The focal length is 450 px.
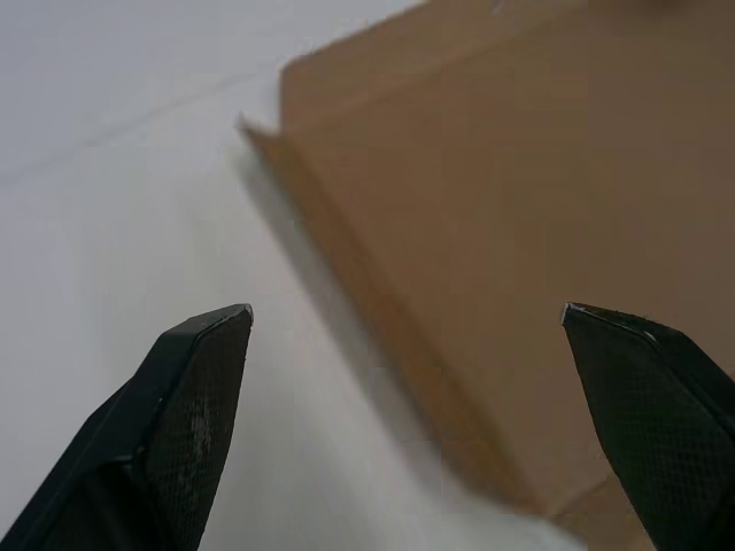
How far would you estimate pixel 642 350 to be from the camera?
0.240 feet

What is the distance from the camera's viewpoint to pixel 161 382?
64mm

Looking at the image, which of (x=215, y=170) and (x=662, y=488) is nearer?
(x=662, y=488)

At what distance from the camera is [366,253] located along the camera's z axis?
19.6 cm

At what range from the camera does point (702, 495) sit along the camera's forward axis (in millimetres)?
61

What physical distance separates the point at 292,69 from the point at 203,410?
0.758ft

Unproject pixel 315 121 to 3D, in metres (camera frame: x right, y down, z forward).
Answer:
(-0.029, -0.083, 0.242)

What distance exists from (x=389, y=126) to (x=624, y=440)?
0.196m

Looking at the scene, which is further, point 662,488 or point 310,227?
point 310,227

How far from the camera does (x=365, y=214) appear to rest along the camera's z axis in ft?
0.684

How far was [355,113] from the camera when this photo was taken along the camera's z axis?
245 mm

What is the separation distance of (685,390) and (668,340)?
0.033ft

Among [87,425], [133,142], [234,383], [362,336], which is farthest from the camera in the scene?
[133,142]

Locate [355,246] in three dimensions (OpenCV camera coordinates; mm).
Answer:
(-6, -13, 199)

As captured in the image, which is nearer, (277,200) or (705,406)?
(705,406)

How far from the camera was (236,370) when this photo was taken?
0.091 metres

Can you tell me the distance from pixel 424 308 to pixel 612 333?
9.9cm

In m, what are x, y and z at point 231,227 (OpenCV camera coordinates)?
(-0.062, -0.022, 0.205)

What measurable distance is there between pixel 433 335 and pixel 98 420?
12.6 cm

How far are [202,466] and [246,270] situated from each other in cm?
12.8

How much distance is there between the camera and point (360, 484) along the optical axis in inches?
5.65

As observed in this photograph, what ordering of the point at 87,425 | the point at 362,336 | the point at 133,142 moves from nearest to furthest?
the point at 87,425
the point at 362,336
the point at 133,142

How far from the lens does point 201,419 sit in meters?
0.071
